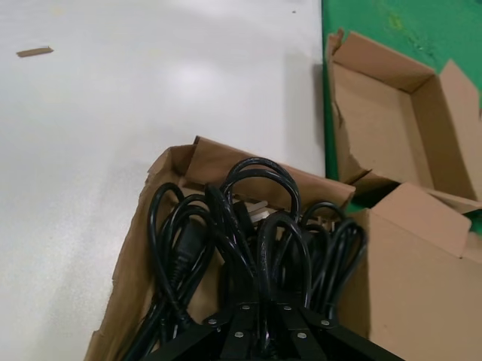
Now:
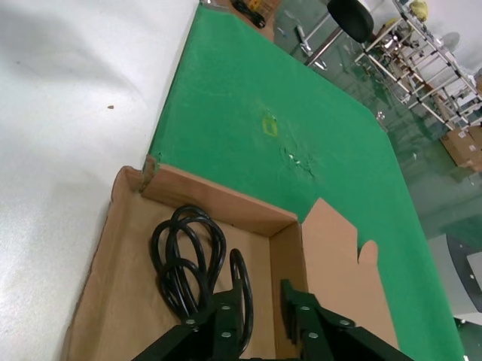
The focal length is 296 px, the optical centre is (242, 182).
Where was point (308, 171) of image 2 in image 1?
[430, 54]
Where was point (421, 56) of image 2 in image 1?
out of view
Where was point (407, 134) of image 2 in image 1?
out of view
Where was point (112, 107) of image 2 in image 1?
[294, 11]
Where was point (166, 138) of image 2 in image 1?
[332, 28]
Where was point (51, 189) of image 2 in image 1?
[283, 57]
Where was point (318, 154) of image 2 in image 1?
[436, 43]
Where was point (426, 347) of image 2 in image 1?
out of view
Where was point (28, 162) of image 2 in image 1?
[268, 43]
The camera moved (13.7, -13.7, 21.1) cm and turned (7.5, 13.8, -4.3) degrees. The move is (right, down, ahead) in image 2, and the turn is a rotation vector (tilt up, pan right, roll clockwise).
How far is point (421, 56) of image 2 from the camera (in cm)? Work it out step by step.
Match in image 1: out of view, so can't triangulate
Estimated depth ≈ 415.9 cm
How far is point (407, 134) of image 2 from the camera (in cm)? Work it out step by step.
Match in image 1: out of view, so can't triangulate
Estimated depth ≈ 372.7 cm
